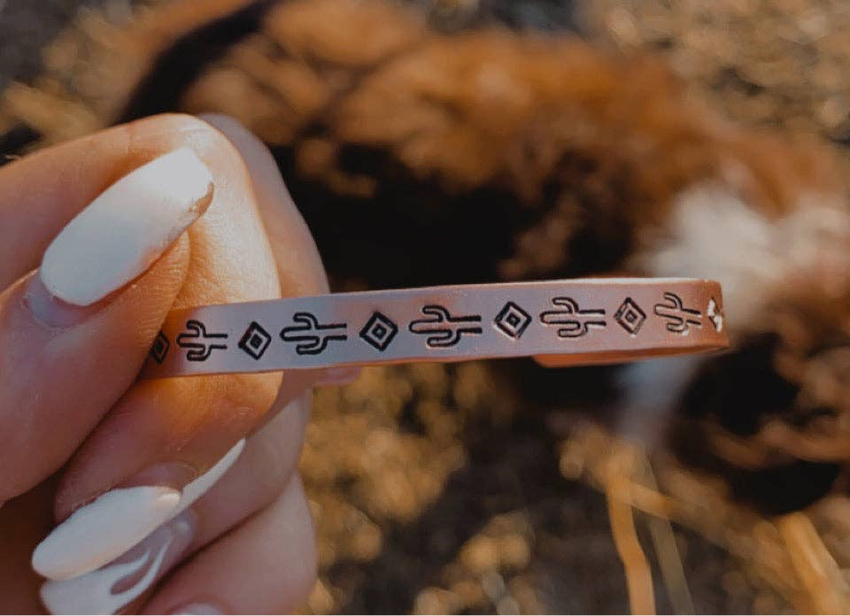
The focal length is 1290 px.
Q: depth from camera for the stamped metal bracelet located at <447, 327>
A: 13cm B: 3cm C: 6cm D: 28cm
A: A
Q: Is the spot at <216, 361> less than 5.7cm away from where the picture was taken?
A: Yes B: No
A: B
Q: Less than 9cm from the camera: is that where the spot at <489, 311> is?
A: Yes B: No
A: B
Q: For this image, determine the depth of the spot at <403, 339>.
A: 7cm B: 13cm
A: B
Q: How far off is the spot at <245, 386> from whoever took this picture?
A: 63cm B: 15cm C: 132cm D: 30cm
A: B
